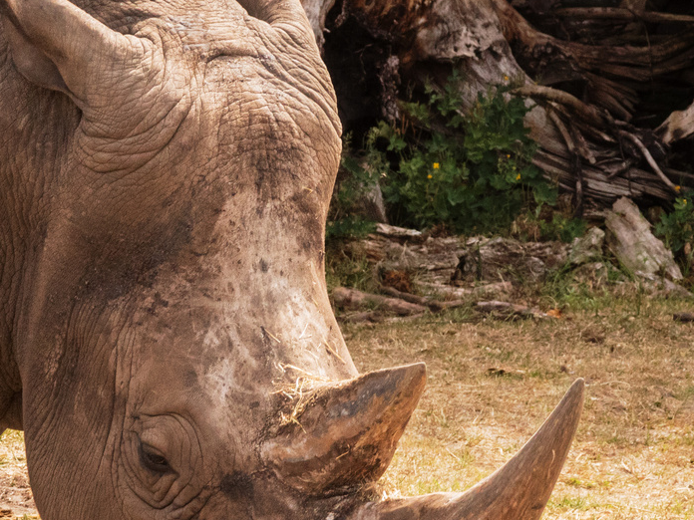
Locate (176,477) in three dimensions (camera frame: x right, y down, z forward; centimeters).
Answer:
(-30, 39, 619)

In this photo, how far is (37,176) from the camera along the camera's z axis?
679 cm

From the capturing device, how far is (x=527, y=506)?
565 cm

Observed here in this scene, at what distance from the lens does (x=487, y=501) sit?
5.62m

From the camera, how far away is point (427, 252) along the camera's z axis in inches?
845

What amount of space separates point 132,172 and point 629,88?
17905 mm

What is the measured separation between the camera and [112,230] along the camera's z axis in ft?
21.5

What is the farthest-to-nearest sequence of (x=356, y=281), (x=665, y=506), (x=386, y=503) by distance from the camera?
(x=356, y=281), (x=665, y=506), (x=386, y=503)

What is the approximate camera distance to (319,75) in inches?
273

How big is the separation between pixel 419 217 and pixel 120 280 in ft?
52.4

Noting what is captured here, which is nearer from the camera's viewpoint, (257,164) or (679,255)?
(257,164)

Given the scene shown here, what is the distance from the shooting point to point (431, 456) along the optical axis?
14.3 metres

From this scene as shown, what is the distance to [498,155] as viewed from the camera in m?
22.5

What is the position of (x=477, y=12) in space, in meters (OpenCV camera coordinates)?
(0.84, -1.61, 22.83)

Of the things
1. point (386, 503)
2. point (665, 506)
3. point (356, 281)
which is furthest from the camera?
point (356, 281)

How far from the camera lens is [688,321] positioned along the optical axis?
19.6 metres

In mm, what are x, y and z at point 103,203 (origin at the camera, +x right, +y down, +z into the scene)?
(-455, -105, 6529)

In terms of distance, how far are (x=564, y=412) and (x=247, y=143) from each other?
1.14 meters

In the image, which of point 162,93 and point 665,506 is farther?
point 665,506

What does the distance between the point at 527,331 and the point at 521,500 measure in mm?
13523

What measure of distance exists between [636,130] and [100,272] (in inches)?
674

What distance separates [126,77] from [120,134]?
0.11 metres

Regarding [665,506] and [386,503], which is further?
[665,506]
